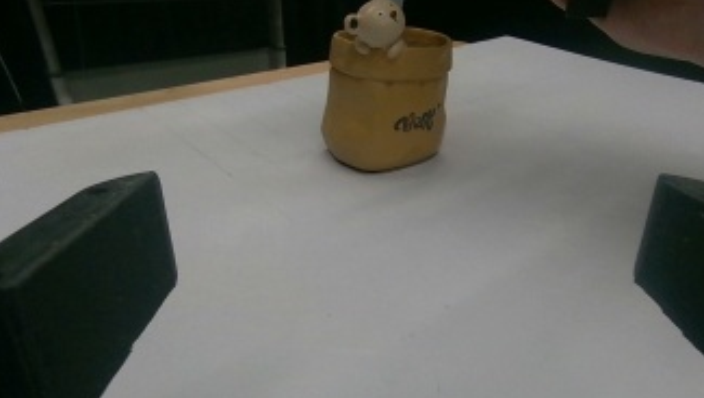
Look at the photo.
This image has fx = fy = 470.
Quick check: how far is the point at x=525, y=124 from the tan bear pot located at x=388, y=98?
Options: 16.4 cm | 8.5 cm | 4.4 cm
16.4 cm
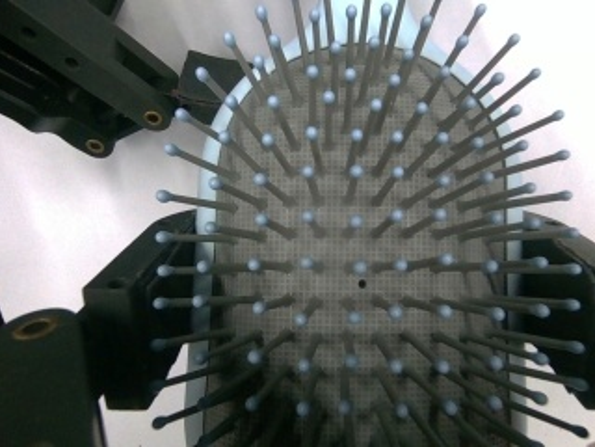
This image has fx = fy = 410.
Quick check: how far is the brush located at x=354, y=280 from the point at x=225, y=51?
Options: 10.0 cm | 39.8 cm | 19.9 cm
10.0 cm
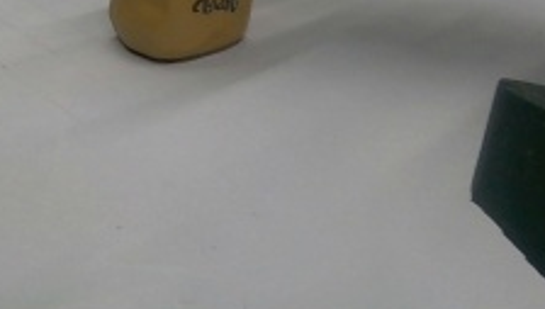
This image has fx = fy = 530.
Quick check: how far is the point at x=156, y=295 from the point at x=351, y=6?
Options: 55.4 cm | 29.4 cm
29.4 cm
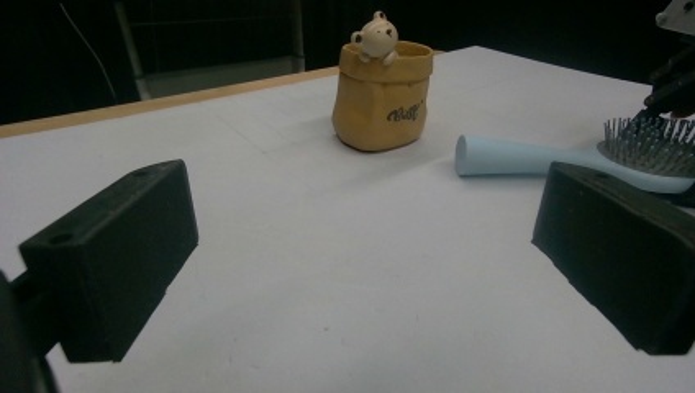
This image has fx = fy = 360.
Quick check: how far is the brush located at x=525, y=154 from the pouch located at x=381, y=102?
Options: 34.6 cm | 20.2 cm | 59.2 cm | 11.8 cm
11.8 cm
